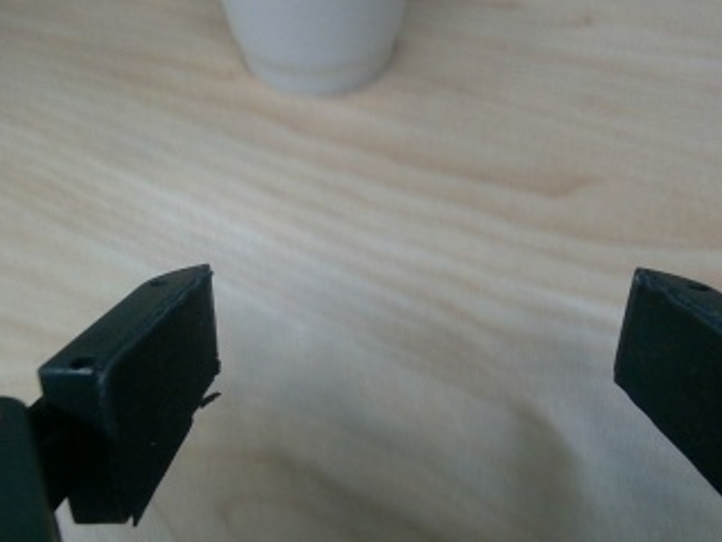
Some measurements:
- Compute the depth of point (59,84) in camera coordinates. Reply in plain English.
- About 189 millimeters from the camera.
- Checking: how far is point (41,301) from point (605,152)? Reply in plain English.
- Estimated: 180 millimeters.
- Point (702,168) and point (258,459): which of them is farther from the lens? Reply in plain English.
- I'd go with point (702,168).
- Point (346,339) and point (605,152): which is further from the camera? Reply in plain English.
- Point (605,152) is farther.
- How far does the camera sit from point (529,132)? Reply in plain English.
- 170 millimeters, roughly.
